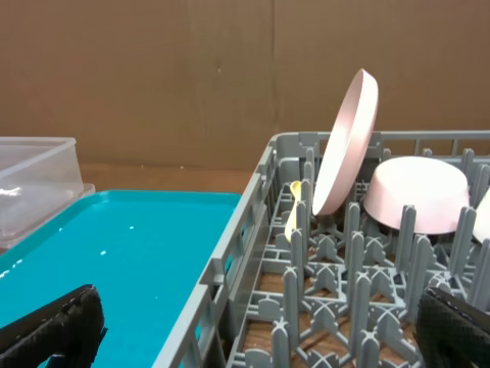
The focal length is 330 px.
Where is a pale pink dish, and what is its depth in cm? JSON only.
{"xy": [346, 157], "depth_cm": 33.0}
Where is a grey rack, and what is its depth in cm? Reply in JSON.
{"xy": [359, 260], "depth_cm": 29.7}
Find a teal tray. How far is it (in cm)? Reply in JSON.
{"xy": [129, 243], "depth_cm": 45.4}
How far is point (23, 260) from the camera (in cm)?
43.6
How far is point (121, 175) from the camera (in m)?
0.700
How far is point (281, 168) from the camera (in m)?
0.542
